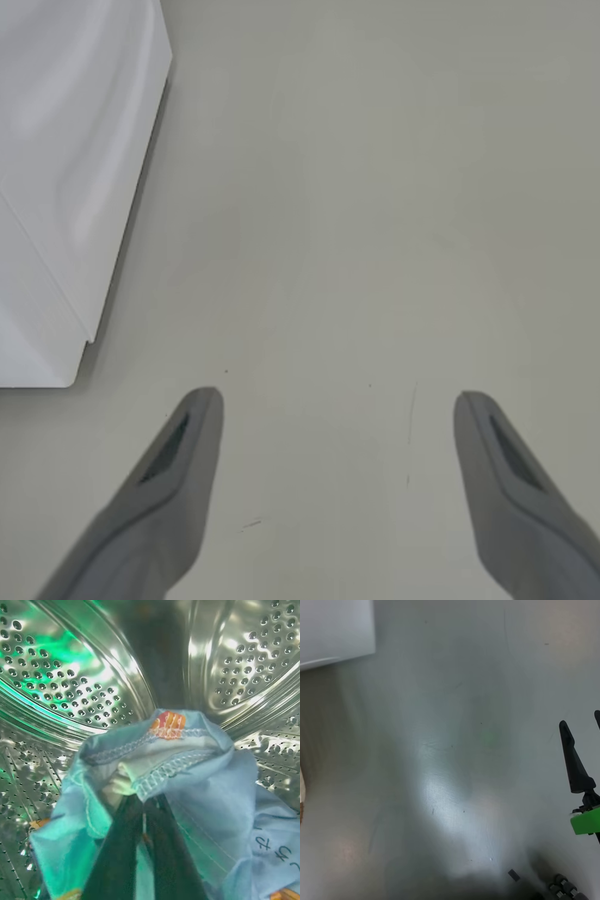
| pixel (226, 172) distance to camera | 531 millimeters |
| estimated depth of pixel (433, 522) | 338 millimeters |
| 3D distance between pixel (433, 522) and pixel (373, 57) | 482 millimeters |
